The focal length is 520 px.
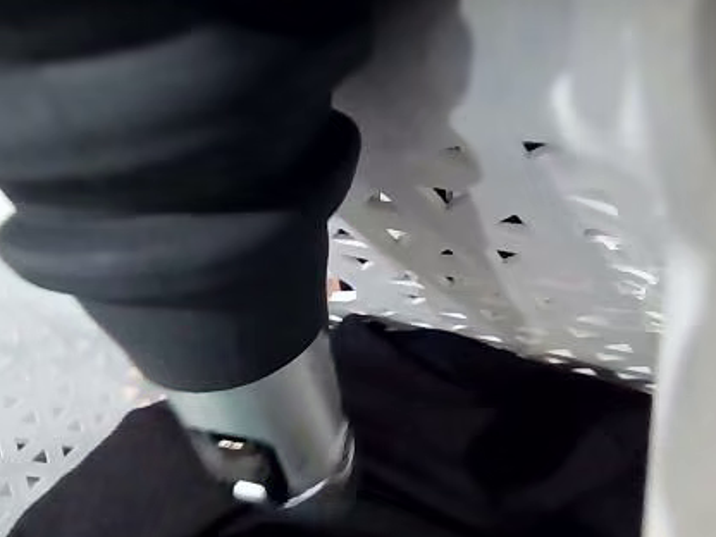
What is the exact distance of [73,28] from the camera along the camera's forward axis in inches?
2.90

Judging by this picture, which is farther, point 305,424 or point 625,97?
point 305,424

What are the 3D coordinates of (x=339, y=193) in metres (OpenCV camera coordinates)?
(-0.003, -0.012, 0.087)

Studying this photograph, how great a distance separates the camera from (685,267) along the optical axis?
6.5cm

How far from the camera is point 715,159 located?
0.235ft

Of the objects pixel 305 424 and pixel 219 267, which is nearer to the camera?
pixel 219 267

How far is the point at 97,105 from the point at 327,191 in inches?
1.39

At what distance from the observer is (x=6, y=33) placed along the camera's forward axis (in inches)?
2.97

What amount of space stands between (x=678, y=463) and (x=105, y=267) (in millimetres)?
85

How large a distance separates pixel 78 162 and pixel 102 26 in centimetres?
2.3

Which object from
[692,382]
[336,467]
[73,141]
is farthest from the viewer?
[336,467]

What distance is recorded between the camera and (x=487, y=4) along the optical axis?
0.288ft

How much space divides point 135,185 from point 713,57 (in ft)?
0.295

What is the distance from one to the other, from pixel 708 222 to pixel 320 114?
0.055 metres

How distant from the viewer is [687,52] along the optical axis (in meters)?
0.076

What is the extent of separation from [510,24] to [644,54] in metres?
0.022

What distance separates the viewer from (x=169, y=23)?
7.4cm

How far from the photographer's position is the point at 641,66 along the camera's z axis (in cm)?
7.8

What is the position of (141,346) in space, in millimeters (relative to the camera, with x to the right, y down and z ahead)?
(-36, 13, 90)

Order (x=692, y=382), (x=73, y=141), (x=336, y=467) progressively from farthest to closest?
(x=336, y=467), (x=73, y=141), (x=692, y=382)

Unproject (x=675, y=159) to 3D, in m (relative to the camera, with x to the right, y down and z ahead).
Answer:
(0.042, -0.014, 0.067)

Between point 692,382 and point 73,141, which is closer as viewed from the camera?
point 692,382

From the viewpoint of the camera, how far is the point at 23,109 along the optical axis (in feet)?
0.279
